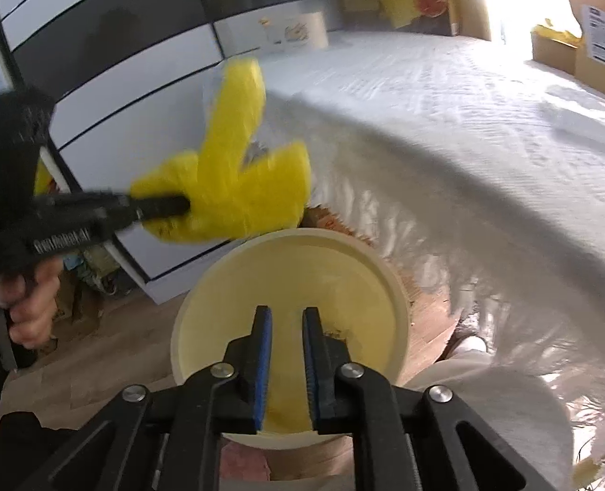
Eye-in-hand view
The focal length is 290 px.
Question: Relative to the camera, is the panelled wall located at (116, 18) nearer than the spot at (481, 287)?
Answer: Nope

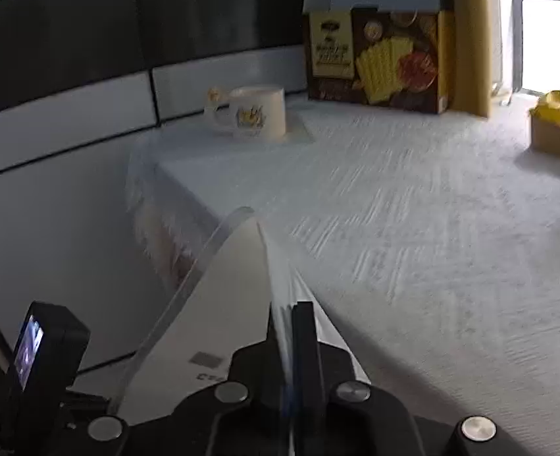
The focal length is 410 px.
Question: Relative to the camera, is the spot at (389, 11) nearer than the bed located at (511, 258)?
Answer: Nope

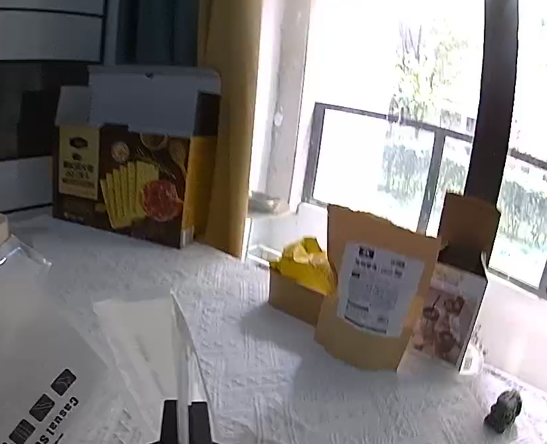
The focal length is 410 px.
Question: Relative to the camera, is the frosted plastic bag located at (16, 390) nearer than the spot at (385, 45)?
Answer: Yep

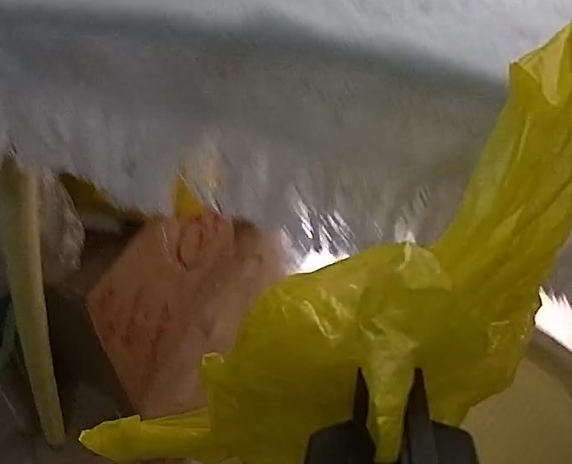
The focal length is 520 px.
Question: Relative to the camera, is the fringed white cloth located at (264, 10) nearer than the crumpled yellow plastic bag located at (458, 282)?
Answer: Nope

